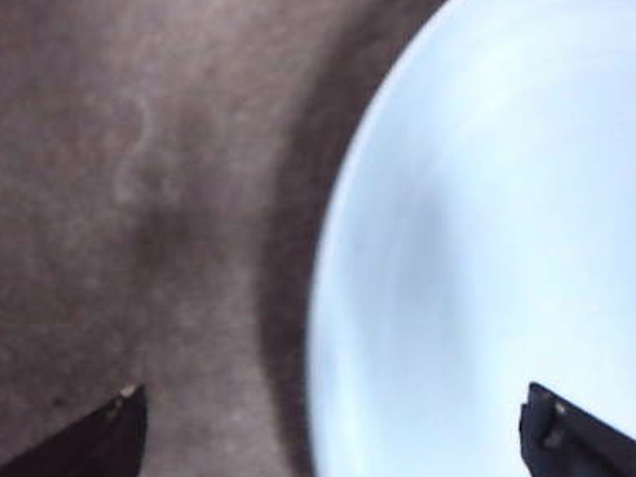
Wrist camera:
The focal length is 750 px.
What's the distance between the gripper's fingertips and the plate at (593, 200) in meters?
0.093 m
